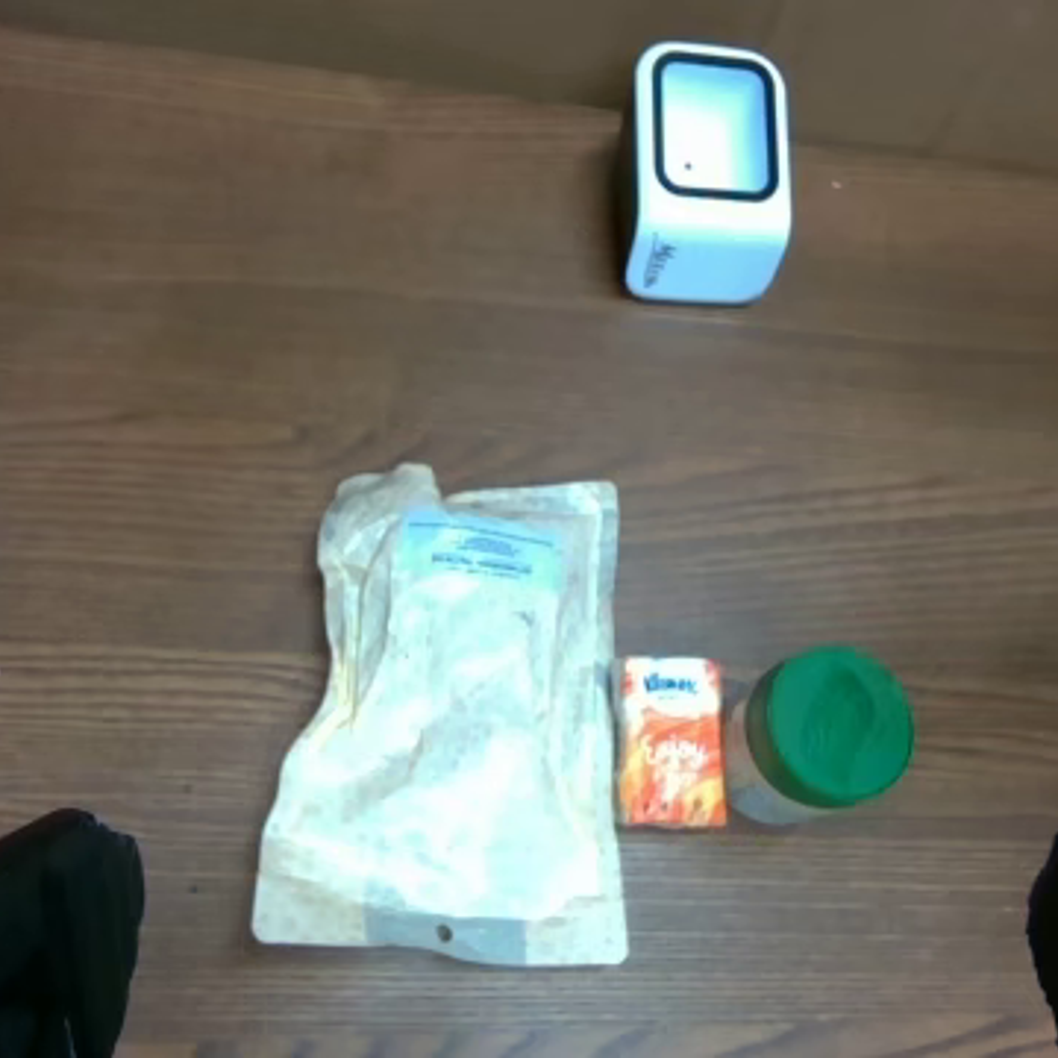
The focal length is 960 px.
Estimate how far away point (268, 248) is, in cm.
53.2
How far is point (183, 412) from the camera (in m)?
0.484
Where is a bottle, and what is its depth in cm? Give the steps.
Position in the image: (818, 733)
Edge pixels: (727, 759), (908, 707)
Size in the image = sqrt((908 - 727)^2 + (759 - 707)^2) = 188 px
True size ≈ 8.0 cm
Depth = focal length * true size / size in the image = 960 * 8.0 / 188 = 40.9 cm
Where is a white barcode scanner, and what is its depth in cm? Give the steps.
Position in the image: (706, 127)
Edge pixels: (621, 173), (789, 173)
Size in the image = 789 - 621 = 168 px
True size ≈ 9.3 cm
Depth = focal length * true size / size in the image = 960 * 9.3 / 168 = 53.1 cm
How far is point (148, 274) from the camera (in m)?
0.510
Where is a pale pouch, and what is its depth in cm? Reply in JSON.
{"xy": [439, 847], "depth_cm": 40.3}
